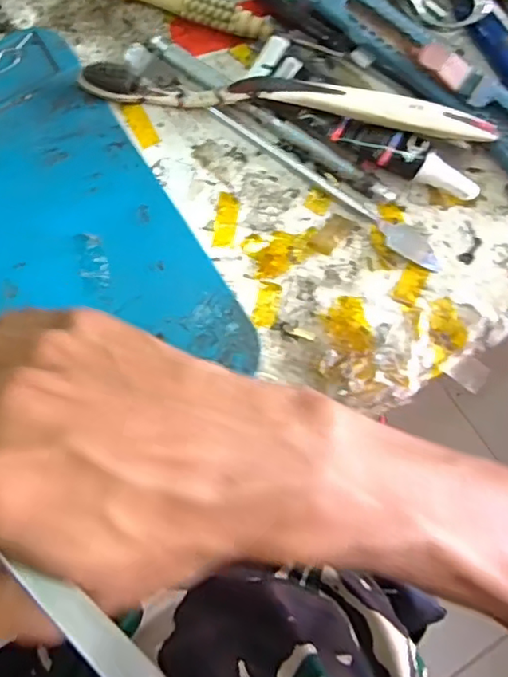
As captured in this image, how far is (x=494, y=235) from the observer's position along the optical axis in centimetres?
27.3

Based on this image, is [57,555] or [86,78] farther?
[86,78]

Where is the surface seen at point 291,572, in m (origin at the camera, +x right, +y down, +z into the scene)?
(0.020, 0.164, 0.485)

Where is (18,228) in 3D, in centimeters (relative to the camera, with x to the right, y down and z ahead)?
(-10.4, -4.8, 24.0)

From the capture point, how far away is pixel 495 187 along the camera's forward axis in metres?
0.276

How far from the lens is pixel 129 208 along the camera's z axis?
0.812ft

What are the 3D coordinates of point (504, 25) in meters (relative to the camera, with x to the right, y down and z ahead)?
(0.115, -0.147, 0.273)

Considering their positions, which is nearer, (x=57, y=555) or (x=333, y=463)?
(x=57, y=555)

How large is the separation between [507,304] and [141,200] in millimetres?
161

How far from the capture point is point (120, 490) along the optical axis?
0.164 meters

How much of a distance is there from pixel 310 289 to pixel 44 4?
19.0 cm

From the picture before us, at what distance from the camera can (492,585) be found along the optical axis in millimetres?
223

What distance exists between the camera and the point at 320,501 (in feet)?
0.618

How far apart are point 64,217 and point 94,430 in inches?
4.61

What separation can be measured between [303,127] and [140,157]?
0.075 metres

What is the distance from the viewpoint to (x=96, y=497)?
0.161 m

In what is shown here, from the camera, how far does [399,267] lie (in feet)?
0.868

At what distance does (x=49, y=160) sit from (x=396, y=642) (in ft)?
1.274

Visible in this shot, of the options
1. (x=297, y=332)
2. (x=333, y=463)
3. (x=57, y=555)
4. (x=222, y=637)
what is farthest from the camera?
(x=222, y=637)

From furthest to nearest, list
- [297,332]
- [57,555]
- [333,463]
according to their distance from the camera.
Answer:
[297,332]
[333,463]
[57,555]

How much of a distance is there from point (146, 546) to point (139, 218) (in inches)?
5.28

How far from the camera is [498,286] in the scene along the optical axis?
0.890 ft

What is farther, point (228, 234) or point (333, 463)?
point (228, 234)
